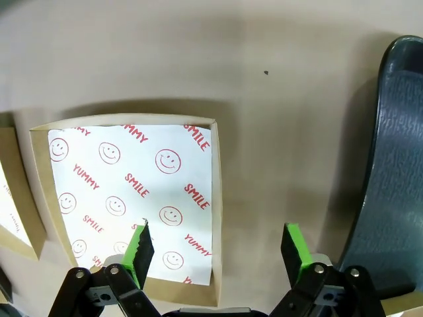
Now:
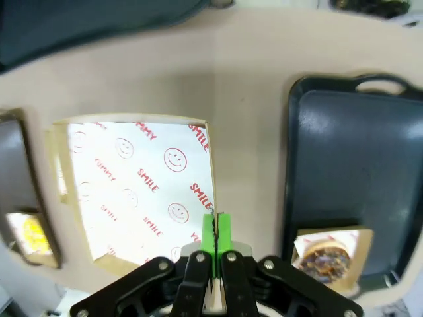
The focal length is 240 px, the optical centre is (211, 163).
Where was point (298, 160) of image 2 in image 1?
[365, 207]
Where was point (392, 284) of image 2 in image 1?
out of view
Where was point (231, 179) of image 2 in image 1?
[231, 237]
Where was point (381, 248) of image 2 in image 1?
out of view
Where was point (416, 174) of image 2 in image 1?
out of view
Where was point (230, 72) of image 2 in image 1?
[239, 10]
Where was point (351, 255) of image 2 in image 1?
out of view
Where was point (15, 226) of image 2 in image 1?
out of view
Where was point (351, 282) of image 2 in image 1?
out of view
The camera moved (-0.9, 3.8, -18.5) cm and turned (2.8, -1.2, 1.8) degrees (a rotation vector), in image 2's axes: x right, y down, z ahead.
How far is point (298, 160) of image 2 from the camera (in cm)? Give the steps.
Match in image 1: (365, 207)
Lens distortion: too large to triangulate
Depth by eye ≈ 32.6 cm
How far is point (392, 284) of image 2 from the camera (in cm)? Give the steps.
Match in image 1: out of view, so can't triangulate
Depth by eye ≈ 35.3 cm
